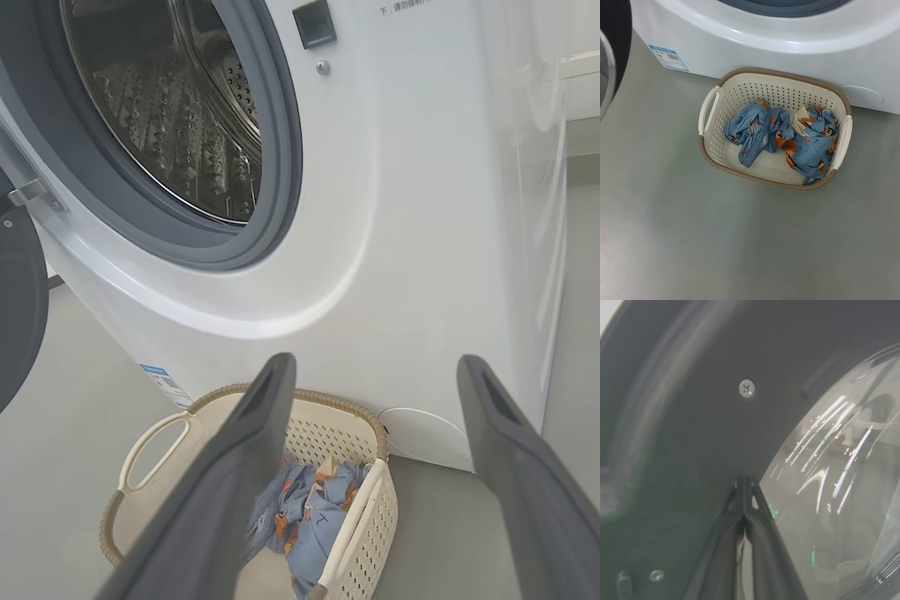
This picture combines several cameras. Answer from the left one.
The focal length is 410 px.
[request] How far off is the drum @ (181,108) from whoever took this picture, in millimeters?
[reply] 718
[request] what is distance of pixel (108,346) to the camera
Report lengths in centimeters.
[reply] 115.7
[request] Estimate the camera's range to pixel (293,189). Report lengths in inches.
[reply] 13.5
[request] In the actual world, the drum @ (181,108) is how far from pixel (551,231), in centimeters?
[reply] 59.4
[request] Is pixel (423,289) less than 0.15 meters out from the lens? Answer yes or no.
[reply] No.
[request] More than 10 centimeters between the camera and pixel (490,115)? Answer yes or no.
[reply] Yes.
